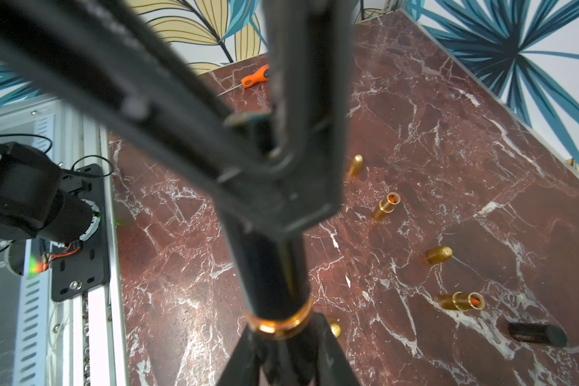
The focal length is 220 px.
The horizontal and vertical correction to target the black cap @ (536, 334) is 11 in to the right and 6 in down.
Measured along the approach axis, the fingertips are short of the black cap @ (536, 334) by 4 in.
